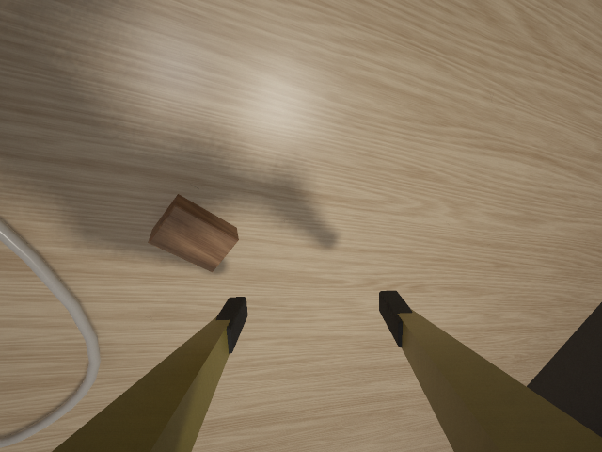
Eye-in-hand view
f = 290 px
[request] Straight-line distance, the spot at (408, 159) to the block @ (194, 234)?
[reply] approx 14.1 cm
[request] What's the straight distance from the spot at (95, 302) over to the spot at (592, 0)?
[reply] About 34.9 cm apart.
[request] Does the spot at (109, 374) appear closer to the camera than the block @ (194, 234) in this picture? (yes/no)
[reply] No
[request] what depth is the spot at (333, 143) at
[reply] 17.1 cm, roughly.
[request] distance camera the spot at (592, 0)
[reply] Estimated at 17.2 cm.
[request] Could you check which is nearer to the camera, the spot at (338, 285) or the spot at (408, 159)?
[reply] Closer: the spot at (408, 159)
[request] Distance of the spot at (95, 302) from the lens?
[reply] The spot at (95, 302) sits about 17.9 cm away.
[request] The spot at (425, 64) from the spot at (109, 374), distance?
[reply] Around 29.0 cm, point to point.
